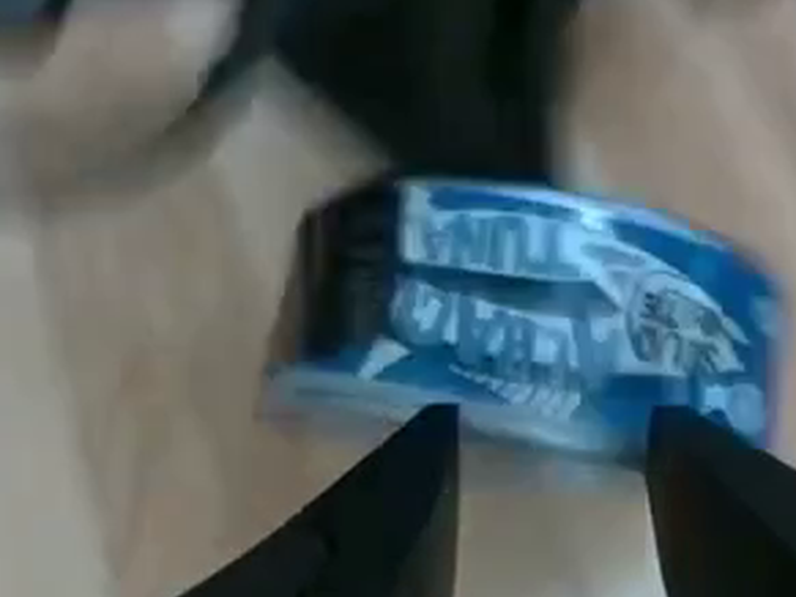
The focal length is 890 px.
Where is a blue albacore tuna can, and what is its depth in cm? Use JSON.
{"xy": [540, 308], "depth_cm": 11.3}
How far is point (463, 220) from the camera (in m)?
0.115
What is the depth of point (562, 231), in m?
0.114
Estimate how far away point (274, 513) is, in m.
0.179
